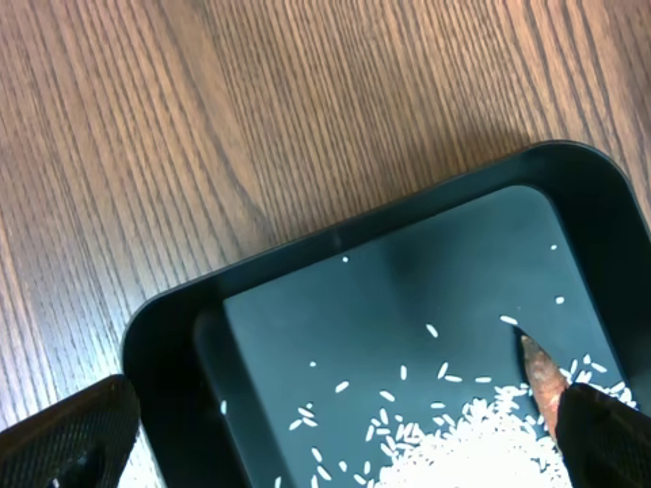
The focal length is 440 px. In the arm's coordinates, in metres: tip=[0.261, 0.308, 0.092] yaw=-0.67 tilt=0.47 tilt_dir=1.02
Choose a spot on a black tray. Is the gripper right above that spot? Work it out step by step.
Black tray: pixel (362, 290)
Spot straight below the gripper: (361, 326)
Offset right in the picture ≈ 0.000 m
Offset up in the picture ≈ 0.016 m
Picture right, in the arm's axes = (cos(yaw), sin(yaw)) = (cos(-0.67), sin(-0.67)) = (0.784, -0.621)
Picture up, in the arm's axes = (-sin(yaw), cos(yaw)) = (0.621, 0.784)
Move = offset right * picture right + offset up * picture up = 0.000 * (0.784, -0.621) + 0.016 * (0.621, 0.784) = (0.010, 0.013) m
Target = tip + move = (0.261, 0.308) + (0.010, 0.013) = (0.271, 0.321) m
Length of the move = sqrt(0.010^2 + 0.013^2) = 0.016 m
Lined up (within 0.02 m)? 0.016 < 0.02, so yes
